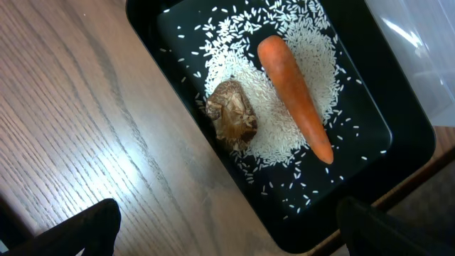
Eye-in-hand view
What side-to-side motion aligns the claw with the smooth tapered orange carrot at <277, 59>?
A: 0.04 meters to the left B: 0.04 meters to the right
B
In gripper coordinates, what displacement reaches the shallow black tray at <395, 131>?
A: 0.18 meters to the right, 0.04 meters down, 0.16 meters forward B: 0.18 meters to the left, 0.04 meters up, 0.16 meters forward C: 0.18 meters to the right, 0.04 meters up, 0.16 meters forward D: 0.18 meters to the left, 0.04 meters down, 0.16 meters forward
A
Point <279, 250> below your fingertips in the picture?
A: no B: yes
B
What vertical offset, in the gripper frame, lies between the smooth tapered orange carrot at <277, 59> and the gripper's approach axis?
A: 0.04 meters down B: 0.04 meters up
B
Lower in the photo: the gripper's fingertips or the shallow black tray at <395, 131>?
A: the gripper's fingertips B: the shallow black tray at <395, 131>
A
